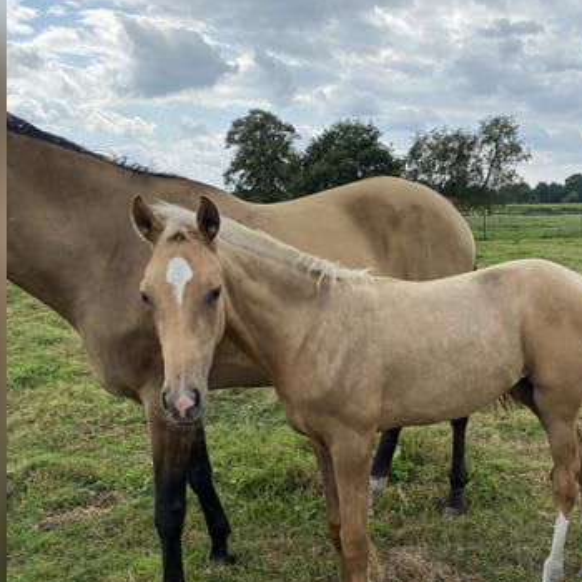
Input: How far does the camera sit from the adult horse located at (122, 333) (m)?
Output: 2.34 metres
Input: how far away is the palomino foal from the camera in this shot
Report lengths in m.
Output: 2.24 metres
